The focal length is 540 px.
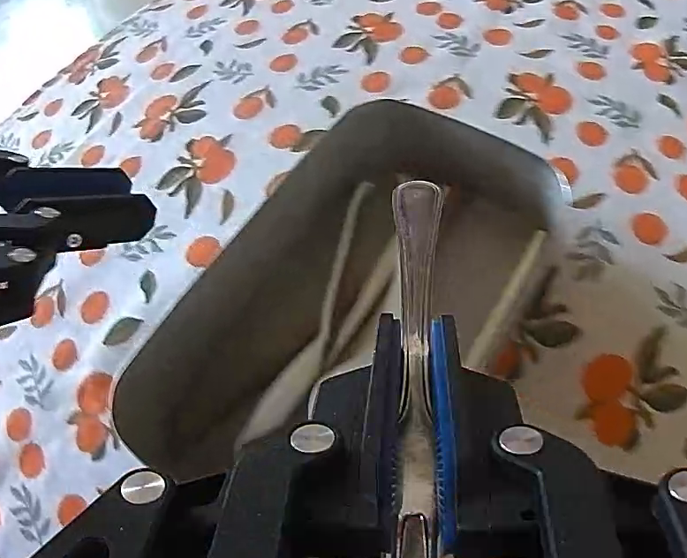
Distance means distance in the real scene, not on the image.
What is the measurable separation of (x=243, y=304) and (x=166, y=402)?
0.06m

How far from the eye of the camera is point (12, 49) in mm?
492

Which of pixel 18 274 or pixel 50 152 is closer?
pixel 18 274

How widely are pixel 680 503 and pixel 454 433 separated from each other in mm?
38

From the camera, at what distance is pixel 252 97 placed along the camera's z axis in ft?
1.21

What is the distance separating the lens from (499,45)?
1.173ft

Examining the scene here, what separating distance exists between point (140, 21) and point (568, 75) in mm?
390

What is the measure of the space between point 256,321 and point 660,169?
250mm

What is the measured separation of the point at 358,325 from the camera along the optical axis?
10.53 inches

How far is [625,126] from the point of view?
0.997 ft

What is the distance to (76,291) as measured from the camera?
31.4 cm

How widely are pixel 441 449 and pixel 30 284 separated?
0.11 meters

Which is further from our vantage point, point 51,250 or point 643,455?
point 643,455

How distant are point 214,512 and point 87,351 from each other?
25.0 cm

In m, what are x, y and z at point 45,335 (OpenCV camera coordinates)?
(-0.185, 0.041, 0.302)

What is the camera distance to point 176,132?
0.36m

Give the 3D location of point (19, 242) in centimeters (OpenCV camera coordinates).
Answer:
(-9.6, -0.7, 14.1)

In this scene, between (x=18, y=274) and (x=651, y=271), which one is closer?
(x=18, y=274)

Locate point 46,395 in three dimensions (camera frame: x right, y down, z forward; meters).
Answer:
(-0.175, 0.073, 0.282)

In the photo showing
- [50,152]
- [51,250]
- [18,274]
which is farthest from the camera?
[50,152]

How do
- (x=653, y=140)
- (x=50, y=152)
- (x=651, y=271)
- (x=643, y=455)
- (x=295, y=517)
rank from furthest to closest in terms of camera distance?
(x=50, y=152)
(x=653, y=140)
(x=651, y=271)
(x=643, y=455)
(x=295, y=517)

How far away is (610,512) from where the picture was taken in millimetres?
65

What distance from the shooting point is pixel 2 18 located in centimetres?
54.8
